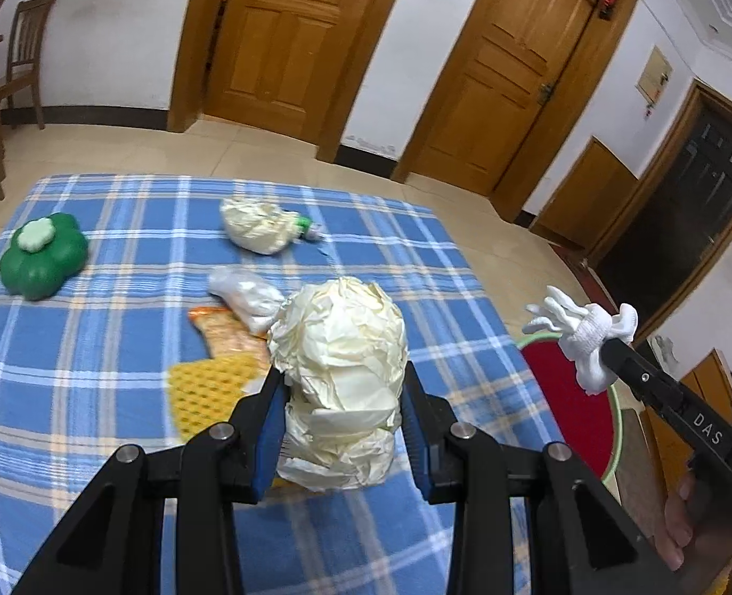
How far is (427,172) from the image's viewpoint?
205.4 centimetres

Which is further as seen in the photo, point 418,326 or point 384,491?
point 418,326

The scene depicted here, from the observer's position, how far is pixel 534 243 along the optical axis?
2081 mm

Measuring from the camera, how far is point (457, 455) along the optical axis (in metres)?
0.072

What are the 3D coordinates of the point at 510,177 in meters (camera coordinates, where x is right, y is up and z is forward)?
(1.047, 0.842, 2.071)

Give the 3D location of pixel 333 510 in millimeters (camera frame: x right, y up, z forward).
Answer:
(-18, -132, 171)

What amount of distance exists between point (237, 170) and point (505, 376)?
1458 mm

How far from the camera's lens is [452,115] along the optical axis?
69.14 inches

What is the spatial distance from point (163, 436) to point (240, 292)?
108 mm

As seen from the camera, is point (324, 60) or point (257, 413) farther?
point (324, 60)

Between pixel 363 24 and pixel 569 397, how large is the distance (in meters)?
1.775

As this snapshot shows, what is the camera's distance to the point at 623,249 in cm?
209.2

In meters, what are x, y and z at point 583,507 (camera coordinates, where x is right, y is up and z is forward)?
(0.050, -0.047, 0.050)

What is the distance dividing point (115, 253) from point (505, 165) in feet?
7.935

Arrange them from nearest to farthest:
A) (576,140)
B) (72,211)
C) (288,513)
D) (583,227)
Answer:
(288,513) < (72,211) < (576,140) < (583,227)

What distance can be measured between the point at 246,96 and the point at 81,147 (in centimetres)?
101.3

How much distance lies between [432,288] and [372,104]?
1.496m

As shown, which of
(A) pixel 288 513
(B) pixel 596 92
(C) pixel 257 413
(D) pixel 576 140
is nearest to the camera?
(C) pixel 257 413

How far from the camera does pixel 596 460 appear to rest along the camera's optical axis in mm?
343

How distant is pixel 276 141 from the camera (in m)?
1.674

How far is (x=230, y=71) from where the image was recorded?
1.463 m

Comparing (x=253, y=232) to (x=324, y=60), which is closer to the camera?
(x=253, y=232)

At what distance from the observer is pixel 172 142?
4.417 feet
